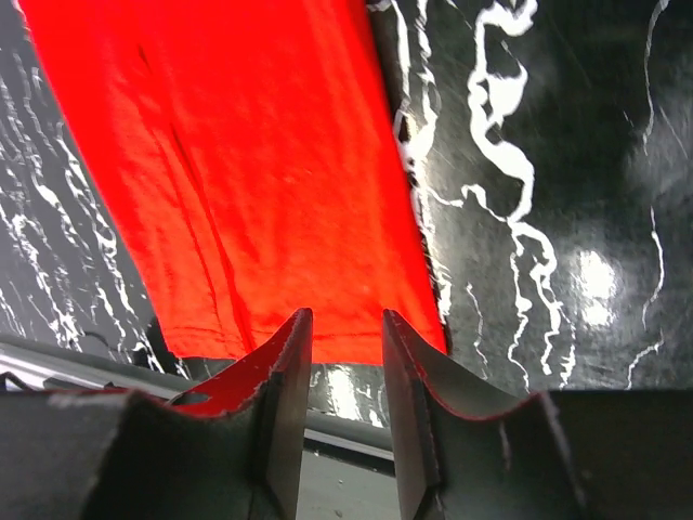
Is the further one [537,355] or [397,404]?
[537,355]

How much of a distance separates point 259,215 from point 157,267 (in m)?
0.12

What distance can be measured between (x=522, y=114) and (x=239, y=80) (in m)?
0.15

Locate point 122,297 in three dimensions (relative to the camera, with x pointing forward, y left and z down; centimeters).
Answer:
(38.2, 20.7, 3.0)

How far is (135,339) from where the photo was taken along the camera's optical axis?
39.8 cm

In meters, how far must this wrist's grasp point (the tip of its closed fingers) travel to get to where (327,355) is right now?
0.14

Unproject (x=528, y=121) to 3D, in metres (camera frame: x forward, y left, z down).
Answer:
(0.177, -0.075, -0.060)

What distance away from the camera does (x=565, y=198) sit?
18.1cm

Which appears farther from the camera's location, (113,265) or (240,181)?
(113,265)

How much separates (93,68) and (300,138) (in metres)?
0.17

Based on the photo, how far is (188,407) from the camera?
6.8 centimetres

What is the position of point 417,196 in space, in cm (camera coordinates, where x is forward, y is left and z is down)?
(21.3, -3.3, -3.4)

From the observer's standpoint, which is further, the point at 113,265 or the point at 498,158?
the point at 113,265

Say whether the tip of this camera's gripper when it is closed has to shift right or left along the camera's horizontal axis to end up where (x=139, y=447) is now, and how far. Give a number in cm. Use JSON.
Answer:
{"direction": "left", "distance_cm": 1.7}

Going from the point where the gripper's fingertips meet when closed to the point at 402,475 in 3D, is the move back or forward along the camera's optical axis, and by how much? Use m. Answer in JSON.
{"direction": "back", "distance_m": 0.048}

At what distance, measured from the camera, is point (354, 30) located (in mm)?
191

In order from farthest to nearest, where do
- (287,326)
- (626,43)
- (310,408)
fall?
(310,408), (626,43), (287,326)

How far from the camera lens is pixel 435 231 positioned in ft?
0.71

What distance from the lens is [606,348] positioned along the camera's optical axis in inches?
7.74

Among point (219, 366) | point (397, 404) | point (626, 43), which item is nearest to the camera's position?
point (397, 404)

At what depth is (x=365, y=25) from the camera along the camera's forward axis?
0.629 ft

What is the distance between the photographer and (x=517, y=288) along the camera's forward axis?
207 millimetres

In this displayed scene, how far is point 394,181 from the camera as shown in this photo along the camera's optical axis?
21.4 centimetres

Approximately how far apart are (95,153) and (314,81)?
19.9 centimetres

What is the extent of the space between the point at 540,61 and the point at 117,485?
0.19 meters

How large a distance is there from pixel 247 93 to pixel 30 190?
0.932ft

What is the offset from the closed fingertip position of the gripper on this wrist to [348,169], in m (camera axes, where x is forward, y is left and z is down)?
(0.073, 0.000, -0.069)
